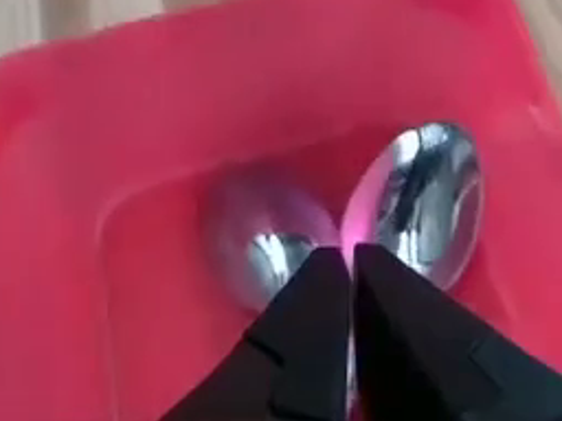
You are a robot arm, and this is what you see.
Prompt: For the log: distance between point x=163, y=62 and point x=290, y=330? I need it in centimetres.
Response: 11.0 centimetres

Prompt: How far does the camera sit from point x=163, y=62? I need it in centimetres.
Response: 17.1 centimetres

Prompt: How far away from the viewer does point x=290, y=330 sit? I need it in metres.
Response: 0.077 metres

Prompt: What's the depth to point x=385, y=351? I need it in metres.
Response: 0.080 metres

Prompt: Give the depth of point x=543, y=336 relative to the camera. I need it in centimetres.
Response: 18.7 centimetres

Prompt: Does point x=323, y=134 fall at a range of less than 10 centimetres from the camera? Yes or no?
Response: no

